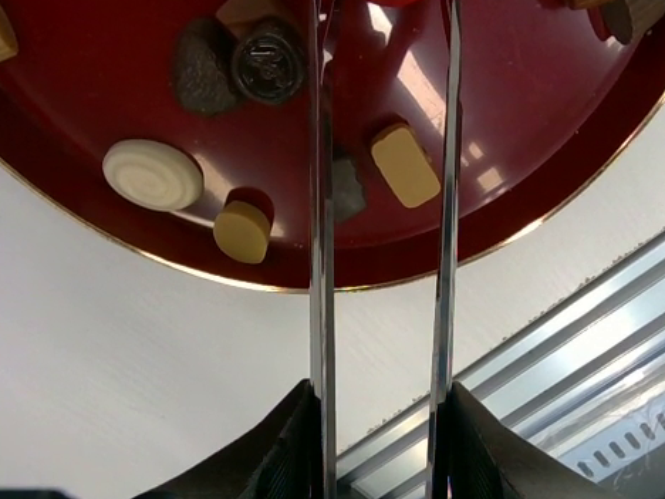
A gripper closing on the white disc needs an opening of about 26 millimeters.
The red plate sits 233 millimeters from the camera.
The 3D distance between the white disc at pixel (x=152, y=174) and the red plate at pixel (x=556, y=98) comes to 169 millimeters.
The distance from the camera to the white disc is 221 millimeters.
